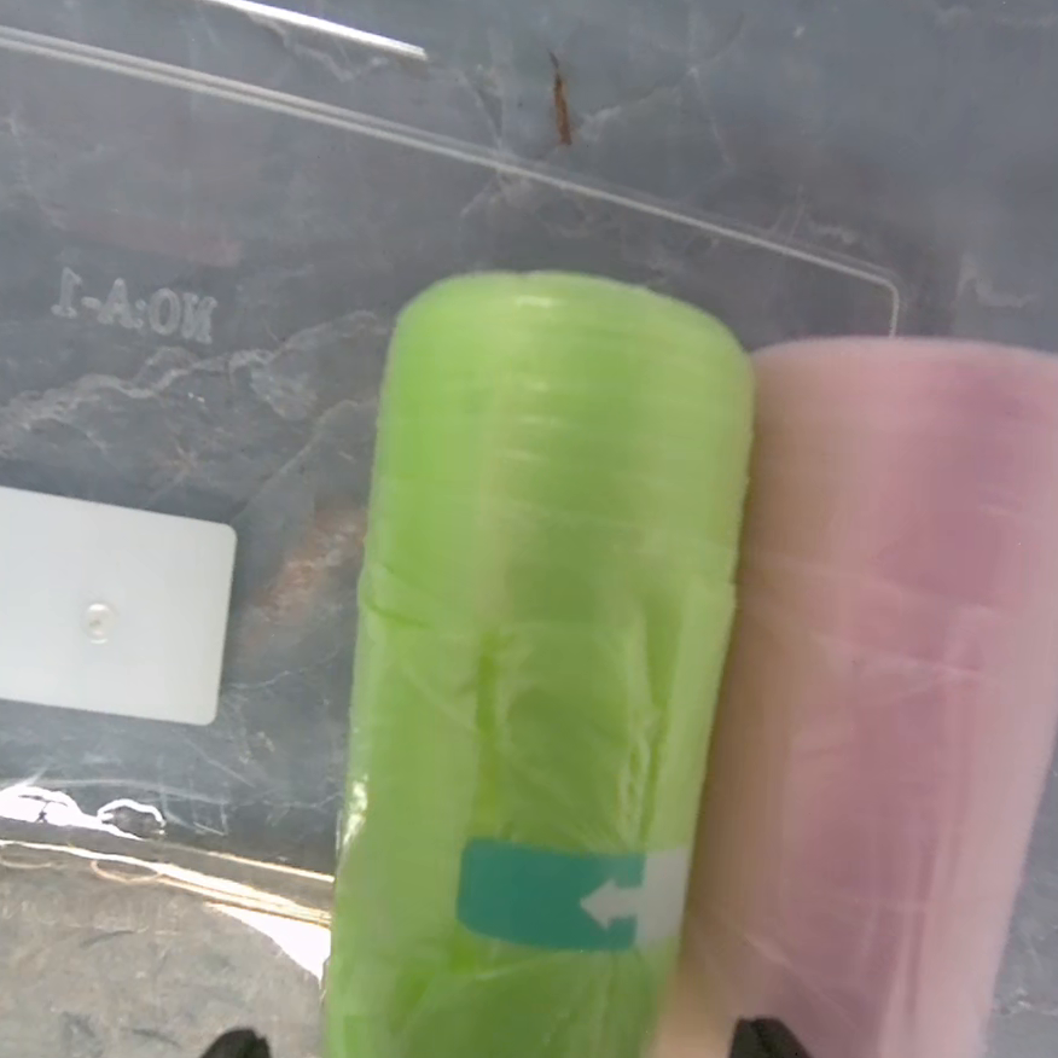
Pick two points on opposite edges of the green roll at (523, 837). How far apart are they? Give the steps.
Physical size: about 4.2 cm
Opposite edges: (342, 818), (687, 855)
Size in the image = sqrt((687 - 342)^2 + (855 - 818)^2) = 347 px
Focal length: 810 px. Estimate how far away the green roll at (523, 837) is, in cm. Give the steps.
Distance = focal length * physical size / size in the image = 810 * 4.2 / 347 = 9.8 cm
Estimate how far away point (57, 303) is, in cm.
12.5
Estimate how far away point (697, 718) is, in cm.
10.0
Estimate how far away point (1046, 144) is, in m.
0.141
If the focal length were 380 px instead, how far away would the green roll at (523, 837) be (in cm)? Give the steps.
Distance = focal length * physical size / size in the image = 380 * 4.2 / 347 = 4.6 cm
